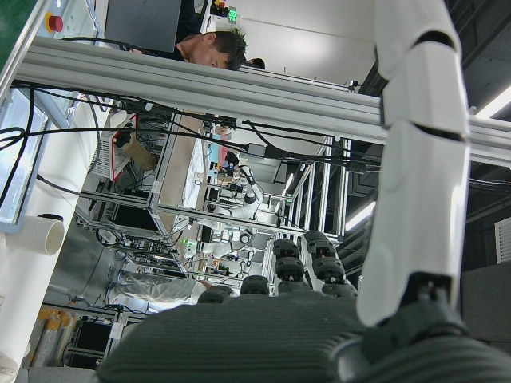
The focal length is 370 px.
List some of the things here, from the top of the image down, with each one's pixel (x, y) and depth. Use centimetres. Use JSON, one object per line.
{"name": "red emergency stop button", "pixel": [55, 22], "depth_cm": 70.4}
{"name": "black monitor", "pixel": [144, 24], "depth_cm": 113.4}
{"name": "white cylindrical roll", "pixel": [43, 235], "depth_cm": 84.7}

